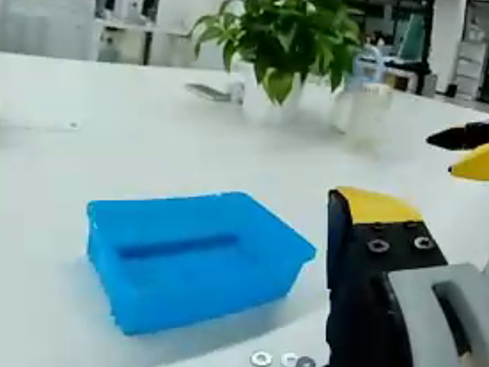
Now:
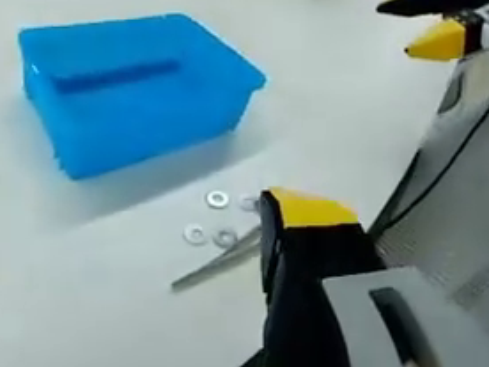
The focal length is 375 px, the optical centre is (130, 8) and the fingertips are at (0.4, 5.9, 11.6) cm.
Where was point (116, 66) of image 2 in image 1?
[176, 238]
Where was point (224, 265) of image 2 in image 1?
out of view
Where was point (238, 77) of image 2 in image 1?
[290, 250]
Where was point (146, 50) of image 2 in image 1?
[206, 225]
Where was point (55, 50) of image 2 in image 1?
[122, 221]
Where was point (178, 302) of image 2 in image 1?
out of view
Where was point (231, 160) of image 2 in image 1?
[277, 324]
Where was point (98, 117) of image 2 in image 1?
[156, 283]
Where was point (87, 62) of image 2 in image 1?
[150, 234]
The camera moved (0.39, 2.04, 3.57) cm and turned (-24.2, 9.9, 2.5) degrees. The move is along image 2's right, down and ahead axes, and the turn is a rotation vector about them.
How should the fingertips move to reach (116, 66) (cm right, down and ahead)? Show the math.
Same point in image 1: (176, 238)
Lens distortion: too large to triangulate
Depth ≈ 34.0 cm
Right of the camera = (x − centre x) × depth / focal length = (116 − 130) × 34.0 / 375 = -1.3 cm
Down from the camera = (y − centre y) × depth / focal length = (66 − 8) × 34.0 / 375 = 5.3 cm
Offset = (right, down, depth) − fingertips = (-1.3, 5.3, 34.0) − (0.4, 5.9, 11.6) = (-1.7, -0.6, 22.4) cm
Between the fingers? no
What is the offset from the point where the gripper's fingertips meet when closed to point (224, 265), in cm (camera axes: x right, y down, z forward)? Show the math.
Same point in image 1: out of view, so can't triangulate
Depth ≈ 18.0 cm
Right of the camera ≈ 5.6 cm
Down from the camera ≈ 15.4 cm
Offset = (right, down, depth) − fingertips = (5.6, 15.4, 18.0) − (0.4, 5.9, 11.6) = (5.2, 9.5, 6.4) cm
Between the fingers? no
